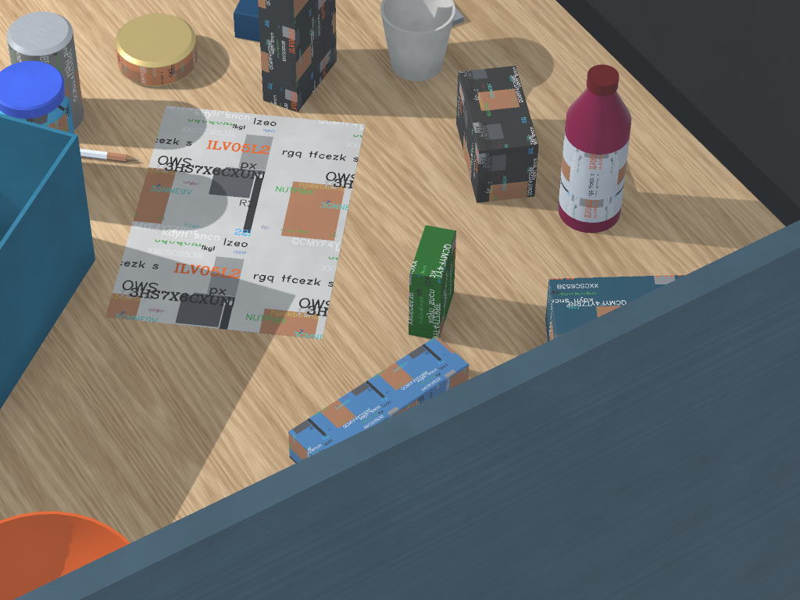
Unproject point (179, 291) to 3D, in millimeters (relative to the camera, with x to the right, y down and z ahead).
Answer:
(-214, -9, 2140)

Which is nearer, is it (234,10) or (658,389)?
(658,389)

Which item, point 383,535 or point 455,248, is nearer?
point 383,535

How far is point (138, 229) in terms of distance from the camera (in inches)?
86.39

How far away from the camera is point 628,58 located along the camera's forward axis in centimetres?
248.5

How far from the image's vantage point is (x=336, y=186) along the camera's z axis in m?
2.236

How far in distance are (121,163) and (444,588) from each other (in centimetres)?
88.6

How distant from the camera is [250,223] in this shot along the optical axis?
86.67 inches

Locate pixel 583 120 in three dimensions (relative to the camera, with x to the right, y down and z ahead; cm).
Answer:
(17.5, -17.0, 209.9)

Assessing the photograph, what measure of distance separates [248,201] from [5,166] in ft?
0.831

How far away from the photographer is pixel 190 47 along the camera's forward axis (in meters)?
2.325

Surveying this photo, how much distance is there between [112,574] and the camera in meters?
1.281

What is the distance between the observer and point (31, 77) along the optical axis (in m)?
2.135

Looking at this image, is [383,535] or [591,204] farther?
[591,204]

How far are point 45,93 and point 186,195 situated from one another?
18.8 centimetres

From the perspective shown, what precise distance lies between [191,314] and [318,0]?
365 millimetres

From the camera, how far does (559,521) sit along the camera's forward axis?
152.5 cm
